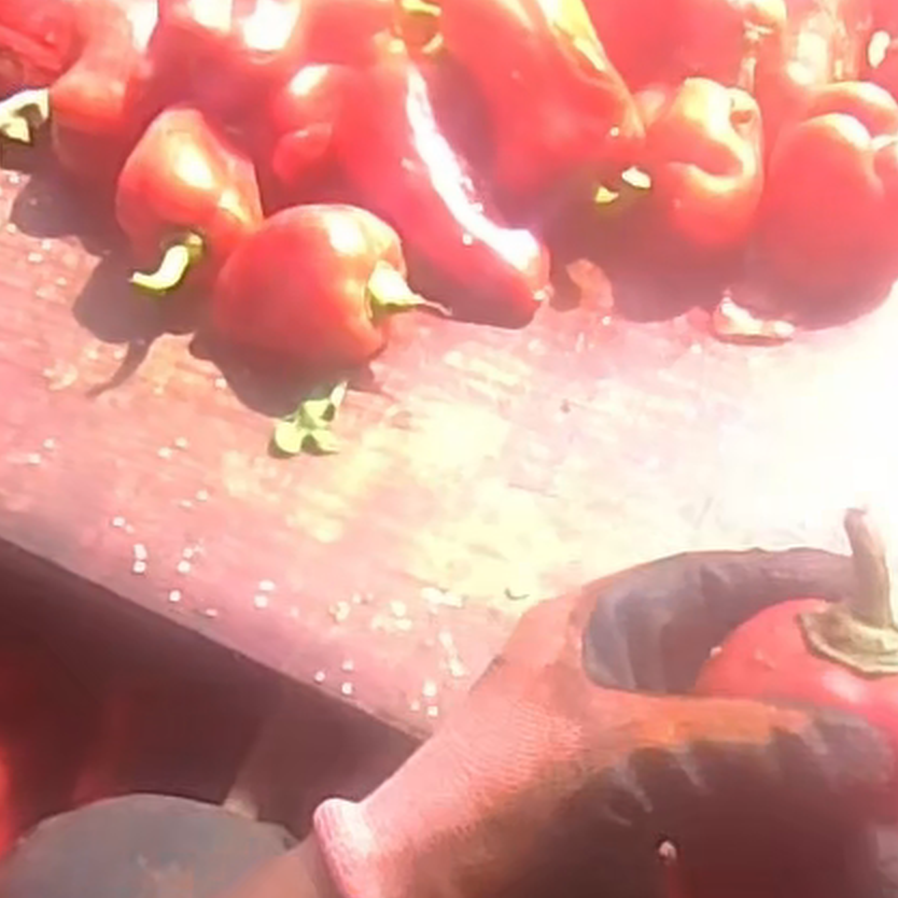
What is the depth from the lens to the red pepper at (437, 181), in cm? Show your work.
Edges: (349, 74), (525, 322)
Physical size across the view ≈ 16.5 cm
Size in pixels = sqrt((525 - 349)^2 + (322 - 74)^2) = 304 px
Focal length ≈ 1200 px
Depth = focal length * physical size / size in pixels = 1200 * 16.5 / 304 = 65.1 cm
